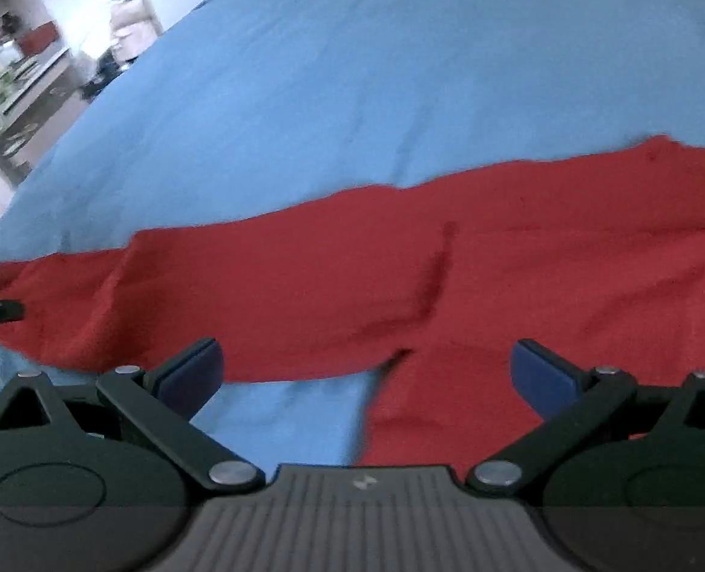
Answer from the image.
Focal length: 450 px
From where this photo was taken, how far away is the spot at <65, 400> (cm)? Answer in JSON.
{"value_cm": 7.8}
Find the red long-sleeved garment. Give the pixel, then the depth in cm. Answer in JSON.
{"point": [568, 275], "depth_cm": 26.0}
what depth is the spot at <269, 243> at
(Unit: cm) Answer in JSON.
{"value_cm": 32.2}
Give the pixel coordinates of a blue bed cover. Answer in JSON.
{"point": [448, 44]}
